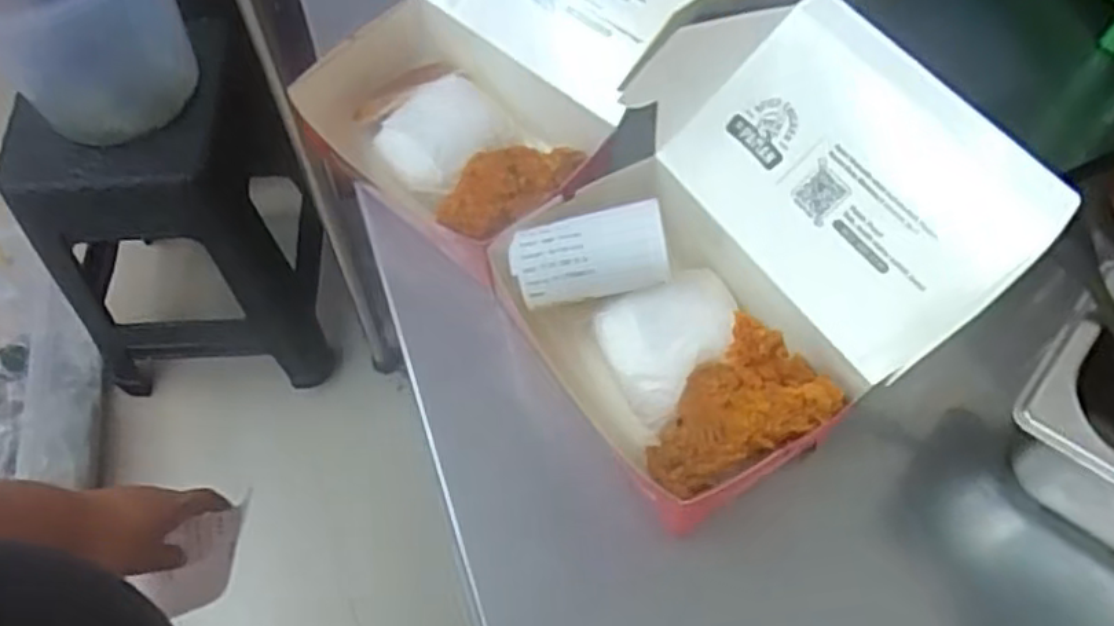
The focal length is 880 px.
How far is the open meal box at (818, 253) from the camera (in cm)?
46.7
